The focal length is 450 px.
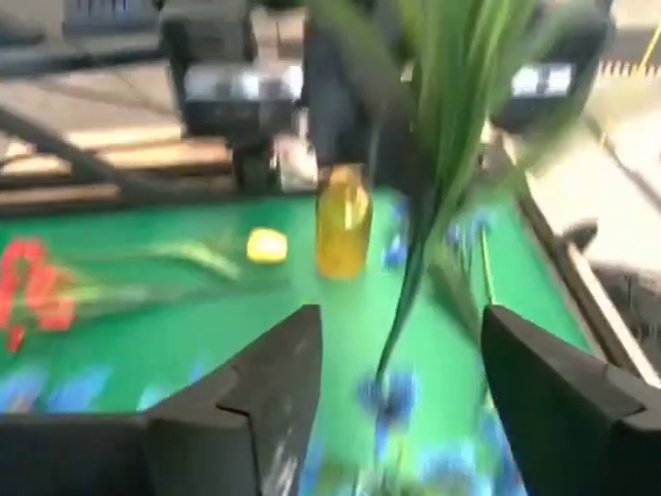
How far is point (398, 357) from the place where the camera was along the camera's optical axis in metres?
0.477

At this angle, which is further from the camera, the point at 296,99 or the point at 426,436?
the point at 426,436

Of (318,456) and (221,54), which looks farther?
(318,456)

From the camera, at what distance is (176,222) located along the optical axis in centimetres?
59.9

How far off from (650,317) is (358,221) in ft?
2.231

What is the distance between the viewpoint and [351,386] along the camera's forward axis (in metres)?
0.455

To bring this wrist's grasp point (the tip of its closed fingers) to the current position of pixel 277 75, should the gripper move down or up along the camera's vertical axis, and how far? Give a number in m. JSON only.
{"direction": "up", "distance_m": 0.091}

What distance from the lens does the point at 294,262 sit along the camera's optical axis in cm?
56.0

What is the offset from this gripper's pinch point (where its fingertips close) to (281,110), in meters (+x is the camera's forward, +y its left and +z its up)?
(0.085, 0.039, 0.078)

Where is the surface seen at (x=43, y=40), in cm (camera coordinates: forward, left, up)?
(75.6, 46.6, 33.7)

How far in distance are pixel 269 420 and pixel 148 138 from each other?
2.342 feet

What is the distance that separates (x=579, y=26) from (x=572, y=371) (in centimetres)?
16.7

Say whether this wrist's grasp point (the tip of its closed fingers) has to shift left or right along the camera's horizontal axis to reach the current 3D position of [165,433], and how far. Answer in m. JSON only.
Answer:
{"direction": "left", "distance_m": 0.033}

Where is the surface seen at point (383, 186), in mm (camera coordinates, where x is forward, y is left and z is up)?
(167, -20, 23)

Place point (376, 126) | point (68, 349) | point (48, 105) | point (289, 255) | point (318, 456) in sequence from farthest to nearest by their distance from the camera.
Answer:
point (48, 105) → point (289, 255) → point (68, 349) → point (318, 456) → point (376, 126)

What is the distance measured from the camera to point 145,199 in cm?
60.4

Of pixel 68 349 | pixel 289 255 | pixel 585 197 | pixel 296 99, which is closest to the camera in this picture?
pixel 296 99

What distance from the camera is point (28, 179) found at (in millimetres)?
622

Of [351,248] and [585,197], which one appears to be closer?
[351,248]

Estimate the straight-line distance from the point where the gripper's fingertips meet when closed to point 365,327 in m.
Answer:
0.401

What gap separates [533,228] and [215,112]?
519 mm

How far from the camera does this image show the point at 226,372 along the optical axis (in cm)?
7.2

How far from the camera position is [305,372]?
3.37 inches

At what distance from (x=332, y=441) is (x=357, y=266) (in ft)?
0.663

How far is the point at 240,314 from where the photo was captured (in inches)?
20.07

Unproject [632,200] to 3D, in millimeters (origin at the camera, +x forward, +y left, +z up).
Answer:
(1969, -1408, 222)

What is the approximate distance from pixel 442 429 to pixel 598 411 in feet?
1.332
